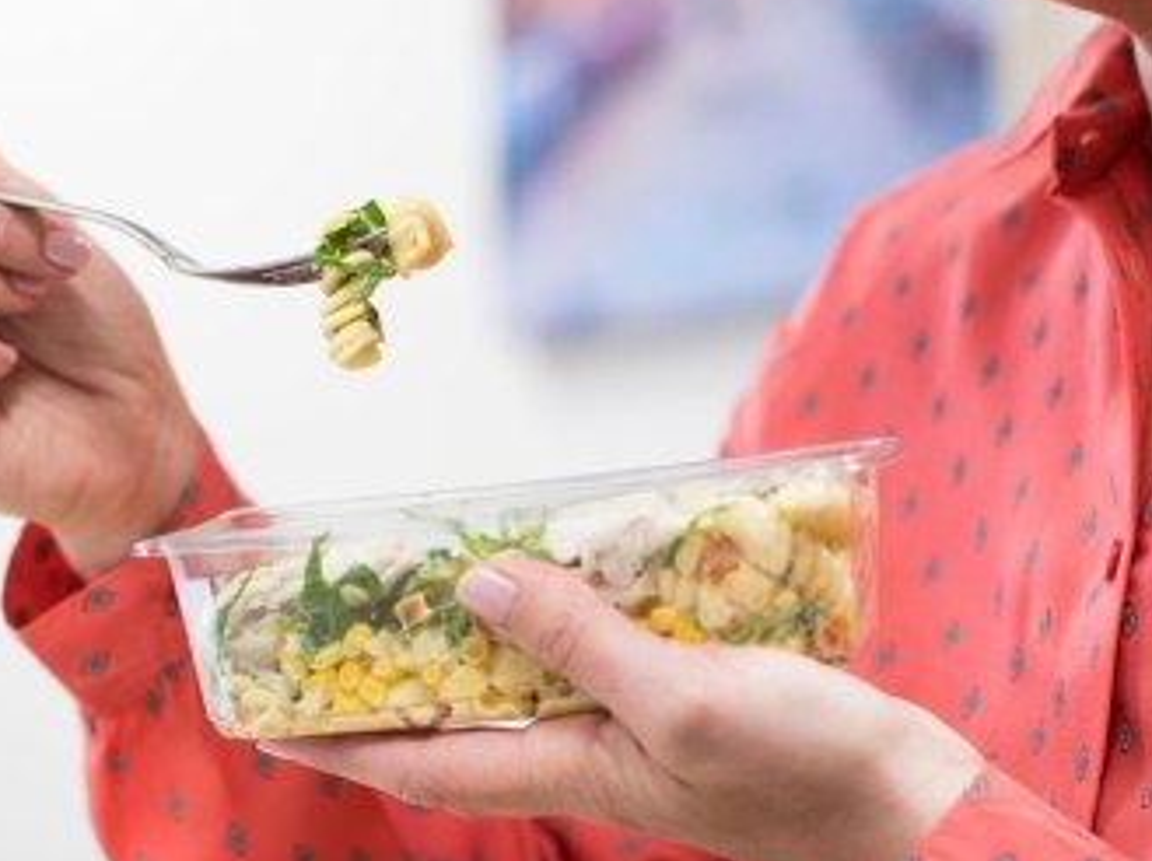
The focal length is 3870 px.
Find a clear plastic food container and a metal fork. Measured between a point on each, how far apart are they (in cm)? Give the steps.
Clear plastic food container: at (449, 670), depth: about 93.6 cm
Metal fork: at (138, 232), depth: about 107.9 cm
Difference across the image: about 14.6 cm
Depth difference = 107.9 - 93.6 = 14.3 cm
Distance = sqrt(difference across the image^2 + depth difference^2) = sqrt(14.6^2 + 14.3^2) = 20.4 cm
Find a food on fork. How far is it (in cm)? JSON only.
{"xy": [369, 267], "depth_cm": 104.2}
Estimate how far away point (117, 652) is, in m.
1.10
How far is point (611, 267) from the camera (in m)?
1.94
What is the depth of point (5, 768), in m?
2.44
